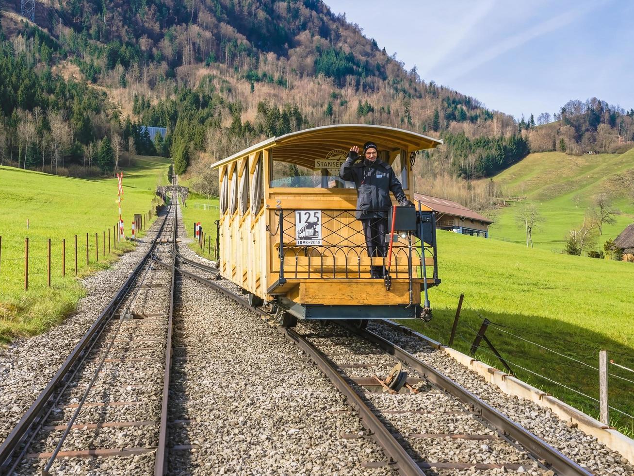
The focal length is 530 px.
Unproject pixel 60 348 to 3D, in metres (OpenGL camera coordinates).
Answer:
(-4.18, -1.79, -8.62)

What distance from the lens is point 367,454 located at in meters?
4.66

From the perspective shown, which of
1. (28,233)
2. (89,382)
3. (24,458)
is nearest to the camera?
(24,458)

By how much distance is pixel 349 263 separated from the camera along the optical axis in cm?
834

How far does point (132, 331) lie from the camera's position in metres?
9.96

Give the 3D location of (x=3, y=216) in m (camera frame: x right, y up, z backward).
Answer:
(-22.49, 1.55, -37.96)

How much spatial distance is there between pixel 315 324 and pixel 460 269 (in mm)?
21824

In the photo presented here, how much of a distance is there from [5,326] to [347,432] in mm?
6977

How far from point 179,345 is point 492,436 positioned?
17.8ft

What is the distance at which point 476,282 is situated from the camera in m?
25.5

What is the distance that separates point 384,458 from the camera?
4.58 metres

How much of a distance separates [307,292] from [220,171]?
6494 mm

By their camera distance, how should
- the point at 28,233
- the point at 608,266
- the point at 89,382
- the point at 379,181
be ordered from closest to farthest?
the point at 89,382, the point at 379,181, the point at 28,233, the point at 608,266

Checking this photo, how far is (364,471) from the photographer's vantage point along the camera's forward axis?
4.37m

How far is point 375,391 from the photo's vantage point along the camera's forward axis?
6505 millimetres

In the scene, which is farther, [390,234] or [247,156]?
[247,156]

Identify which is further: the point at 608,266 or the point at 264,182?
the point at 608,266

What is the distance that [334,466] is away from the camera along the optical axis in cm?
445

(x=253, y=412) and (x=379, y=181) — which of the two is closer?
(x=253, y=412)

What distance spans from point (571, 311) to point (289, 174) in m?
15.0

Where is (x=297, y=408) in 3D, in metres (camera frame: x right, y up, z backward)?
(-0.21, -1.85, -5.78)

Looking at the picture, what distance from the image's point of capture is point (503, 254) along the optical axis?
150 feet

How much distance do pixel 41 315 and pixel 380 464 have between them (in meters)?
8.66
